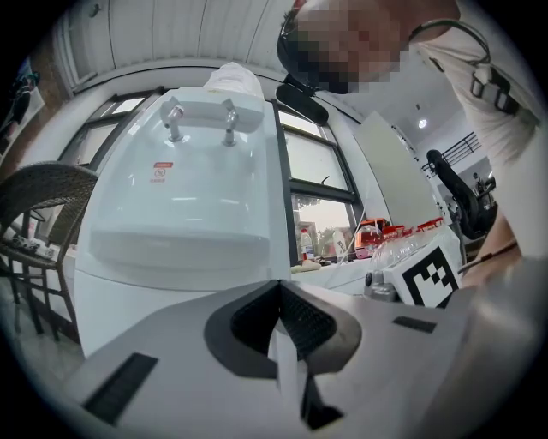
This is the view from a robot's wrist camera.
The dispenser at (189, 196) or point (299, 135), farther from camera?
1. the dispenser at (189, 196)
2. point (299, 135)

2.

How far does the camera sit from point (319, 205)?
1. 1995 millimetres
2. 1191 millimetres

2.

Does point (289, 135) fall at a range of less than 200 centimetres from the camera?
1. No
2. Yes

2.

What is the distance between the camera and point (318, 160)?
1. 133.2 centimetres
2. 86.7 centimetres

1.

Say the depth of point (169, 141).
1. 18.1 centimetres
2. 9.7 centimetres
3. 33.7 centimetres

1.

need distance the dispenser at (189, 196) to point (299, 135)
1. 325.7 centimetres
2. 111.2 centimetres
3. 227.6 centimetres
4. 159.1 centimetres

4.

